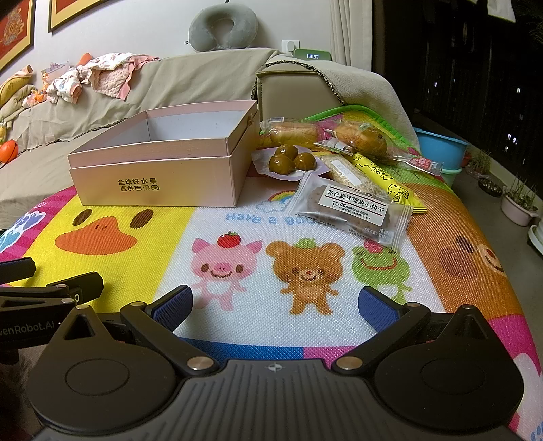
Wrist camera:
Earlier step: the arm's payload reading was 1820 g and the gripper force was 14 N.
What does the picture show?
A robot gripper is over a table with a colourful cartoon tablecloth, holding an open pink box and some packaged snacks, with a sofa behind.
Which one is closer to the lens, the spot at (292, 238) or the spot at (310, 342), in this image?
The nearer one is the spot at (310, 342).
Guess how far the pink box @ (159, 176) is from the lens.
21.2 centimetres from the camera.
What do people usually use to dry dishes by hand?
A tea towel
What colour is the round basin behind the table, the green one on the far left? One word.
Blue
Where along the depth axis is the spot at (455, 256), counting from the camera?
17.1 centimetres from the camera.
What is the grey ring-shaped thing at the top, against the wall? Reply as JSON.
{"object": "neck pillow"}
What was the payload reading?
The payload reading was 1820 g.
